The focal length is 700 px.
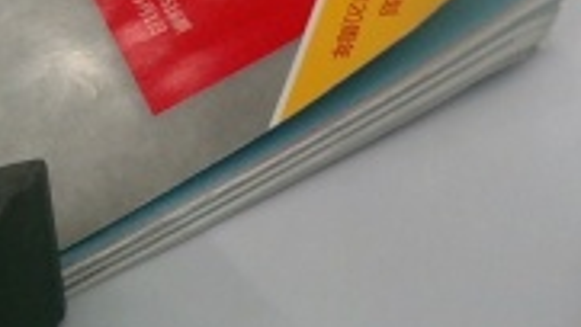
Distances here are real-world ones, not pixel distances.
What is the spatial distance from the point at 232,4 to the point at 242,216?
1.51 inches

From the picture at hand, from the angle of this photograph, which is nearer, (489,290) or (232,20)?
(489,290)

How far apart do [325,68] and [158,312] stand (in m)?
0.045

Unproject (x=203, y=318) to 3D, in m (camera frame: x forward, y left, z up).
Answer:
(0.099, 0.012, -0.022)

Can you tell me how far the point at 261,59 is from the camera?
11.5 centimetres

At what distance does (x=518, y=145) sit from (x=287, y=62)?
39 millimetres

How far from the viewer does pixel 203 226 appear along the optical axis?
105 millimetres

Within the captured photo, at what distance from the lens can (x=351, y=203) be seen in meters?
0.104

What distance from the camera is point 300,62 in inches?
4.47

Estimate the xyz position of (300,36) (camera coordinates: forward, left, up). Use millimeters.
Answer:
(116, -2, 21)

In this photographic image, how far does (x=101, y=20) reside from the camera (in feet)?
0.396

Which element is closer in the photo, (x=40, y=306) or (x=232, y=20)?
(x=40, y=306)

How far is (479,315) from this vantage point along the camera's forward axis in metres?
0.096

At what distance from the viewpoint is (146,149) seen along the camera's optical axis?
110mm

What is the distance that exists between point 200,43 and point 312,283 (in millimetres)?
45

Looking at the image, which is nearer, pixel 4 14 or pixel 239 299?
pixel 239 299

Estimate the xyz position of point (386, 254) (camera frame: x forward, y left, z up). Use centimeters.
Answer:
(10.0, -1.4, -1.3)

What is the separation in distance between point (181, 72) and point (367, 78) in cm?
3.0

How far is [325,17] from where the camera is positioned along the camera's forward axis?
0.117 metres

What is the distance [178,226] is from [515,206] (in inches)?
1.97

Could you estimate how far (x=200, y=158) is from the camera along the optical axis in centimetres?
10.8
